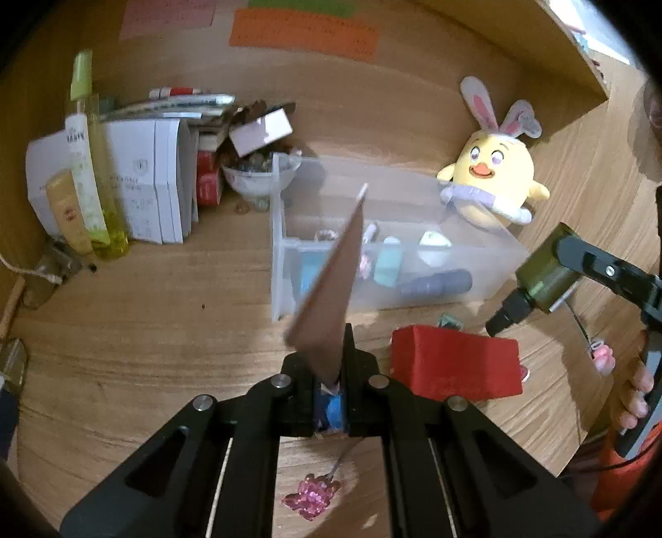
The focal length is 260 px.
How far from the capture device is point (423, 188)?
0.32 meters

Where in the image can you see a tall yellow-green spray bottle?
[89, 166]

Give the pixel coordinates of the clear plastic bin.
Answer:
[277, 248]

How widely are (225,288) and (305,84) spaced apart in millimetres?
297

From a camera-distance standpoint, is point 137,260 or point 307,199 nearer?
point 137,260

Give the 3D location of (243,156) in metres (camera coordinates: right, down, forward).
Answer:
(-0.105, -0.134, 0.274)

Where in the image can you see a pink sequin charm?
(313, 495)

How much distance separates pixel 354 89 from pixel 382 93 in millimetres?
47

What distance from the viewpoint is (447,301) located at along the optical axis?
0.24 m

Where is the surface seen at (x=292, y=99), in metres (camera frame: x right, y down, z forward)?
(-0.054, -0.242, 0.304)

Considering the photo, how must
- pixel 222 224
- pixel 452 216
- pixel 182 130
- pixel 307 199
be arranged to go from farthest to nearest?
pixel 452 216
pixel 307 199
pixel 222 224
pixel 182 130

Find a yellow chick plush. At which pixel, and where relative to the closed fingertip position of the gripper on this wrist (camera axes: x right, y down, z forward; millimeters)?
(492,182), offset (255, -168, 194)

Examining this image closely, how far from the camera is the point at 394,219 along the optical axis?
345 millimetres

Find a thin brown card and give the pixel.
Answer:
[331,286]

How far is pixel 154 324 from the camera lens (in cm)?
16.6

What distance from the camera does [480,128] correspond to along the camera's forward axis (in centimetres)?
38.4

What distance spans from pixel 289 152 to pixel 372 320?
0.798 ft

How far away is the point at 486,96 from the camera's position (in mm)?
308

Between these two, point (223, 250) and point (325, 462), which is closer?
point (325, 462)

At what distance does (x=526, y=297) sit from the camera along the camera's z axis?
0.13 m

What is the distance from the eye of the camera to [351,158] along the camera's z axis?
39.2 centimetres

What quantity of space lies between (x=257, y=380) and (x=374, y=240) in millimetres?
205
